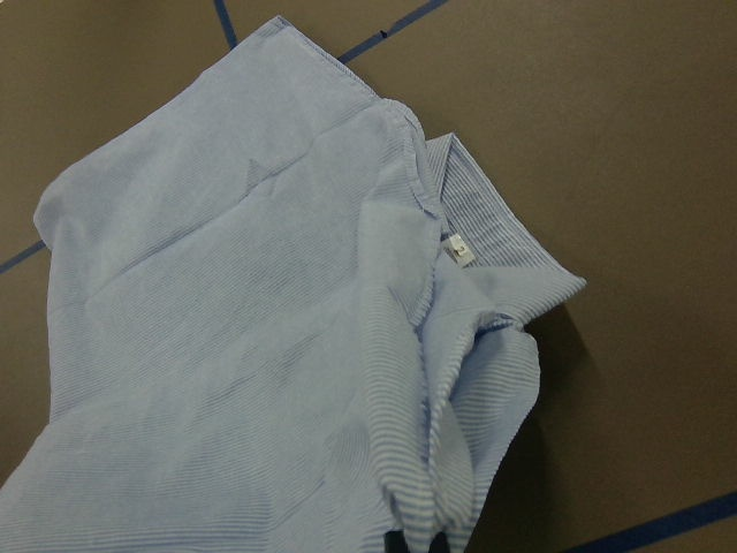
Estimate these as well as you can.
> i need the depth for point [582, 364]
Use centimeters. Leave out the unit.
31.1
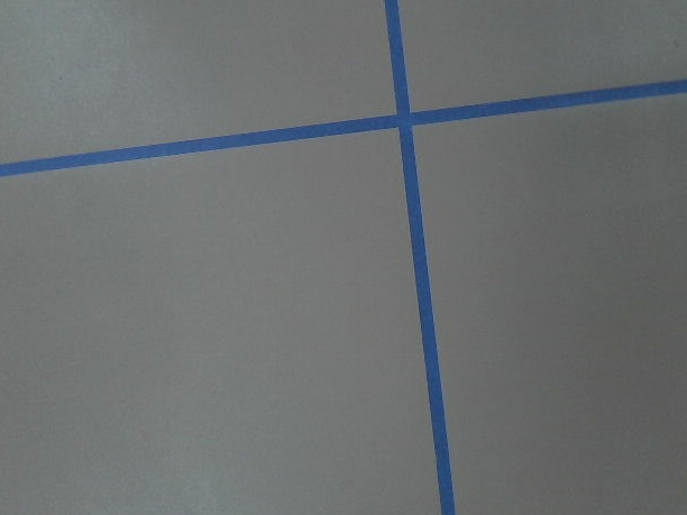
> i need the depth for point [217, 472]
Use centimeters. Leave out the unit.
39.4
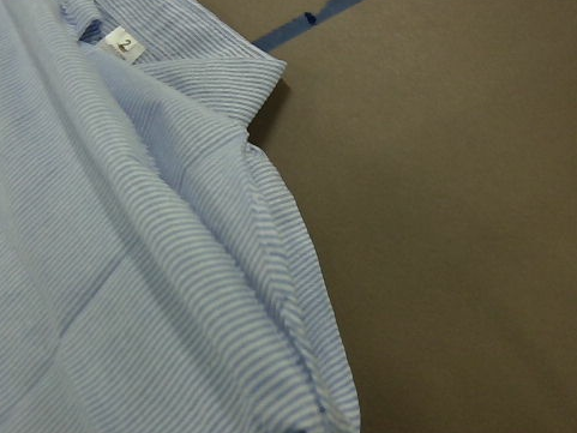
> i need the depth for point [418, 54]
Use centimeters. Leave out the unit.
25.4
